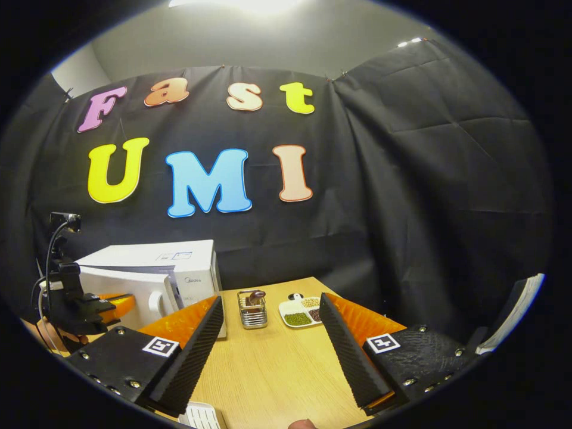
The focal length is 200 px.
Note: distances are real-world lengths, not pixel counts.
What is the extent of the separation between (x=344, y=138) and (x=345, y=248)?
25.74 inches

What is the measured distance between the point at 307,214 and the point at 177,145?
67.9cm

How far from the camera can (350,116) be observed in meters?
0.921

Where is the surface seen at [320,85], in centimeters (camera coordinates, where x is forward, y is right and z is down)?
(97.6, 24.8, -96.1)

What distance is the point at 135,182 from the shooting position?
1.941 ft

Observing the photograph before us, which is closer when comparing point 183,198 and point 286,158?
point 183,198

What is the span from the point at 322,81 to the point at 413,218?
1117 millimetres

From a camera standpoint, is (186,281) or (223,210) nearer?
(186,281)

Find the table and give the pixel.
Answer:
(274, 364)

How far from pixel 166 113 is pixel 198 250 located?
0.736m

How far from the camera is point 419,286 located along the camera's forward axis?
631 millimetres

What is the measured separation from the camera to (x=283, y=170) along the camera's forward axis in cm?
84.1

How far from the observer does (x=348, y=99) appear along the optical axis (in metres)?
0.899

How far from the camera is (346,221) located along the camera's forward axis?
0.920 m

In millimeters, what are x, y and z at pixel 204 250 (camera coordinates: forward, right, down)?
(487, -227, 114)

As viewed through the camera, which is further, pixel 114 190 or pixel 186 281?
pixel 114 190

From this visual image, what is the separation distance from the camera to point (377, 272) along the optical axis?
89.4cm

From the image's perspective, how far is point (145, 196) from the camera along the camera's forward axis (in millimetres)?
616
